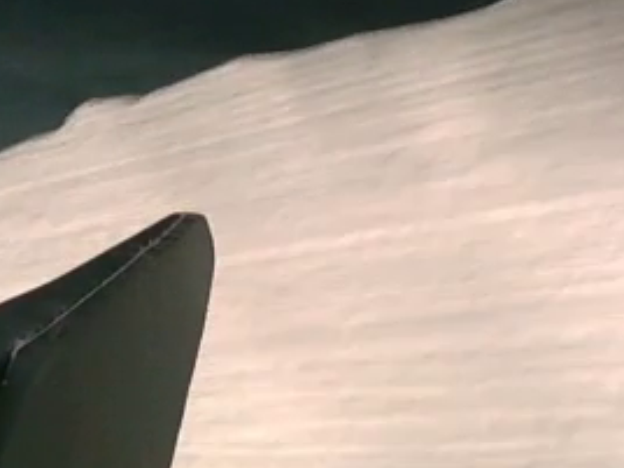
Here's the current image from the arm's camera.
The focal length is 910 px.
From the viewpoint of this photo, the surface at x=585, y=320 is 8 inches away.
From the viewpoint of this photo, the surface at x=331, y=161 is 7 inches away.
From the viewpoint of this photo, the surface at x=331, y=210 is 8 inches away.
